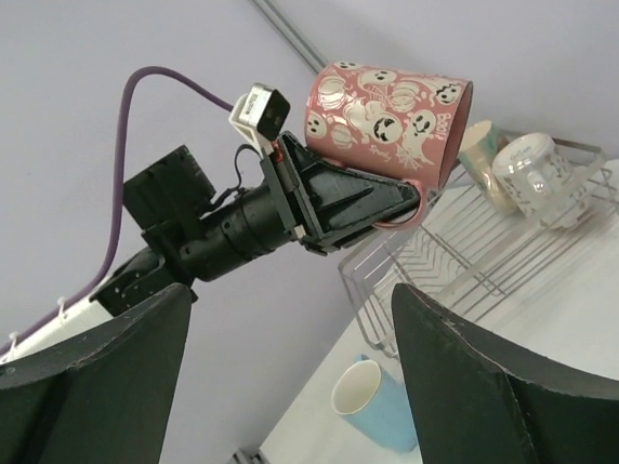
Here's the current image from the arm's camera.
Give me the depth of pixel (88,71). (in metres) A rough figure will do. Answer in a sentence.
Answer: The estimated depth of pixel (88,71) from the camera is 0.76m.
Give me the depth of pixel (77,223). (in metres) A rough figure will do. Answer in a sentence.
Answer: The estimated depth of pixel (77,223) from the camera is 0.74m.
Give me the depth of pixel (199,418). (in metres) A rough figure will do. Answer in a sentence.
Answer: The estimated depth of pixel (199,418) from the camera is 0.82m.
Give me the depth of pixel (285,183). (in metres) A rough figure will do. Answer in a sentence.
Answer: The estimated depth of pixel (285,183) from the camera is 0.35m.
Give me the depth of pixel (26,88). (in metres) A rough figure will do. Answer in a sentence.
Answer: The estimated depth of pixel (26,88) from the camera is 0.72m.
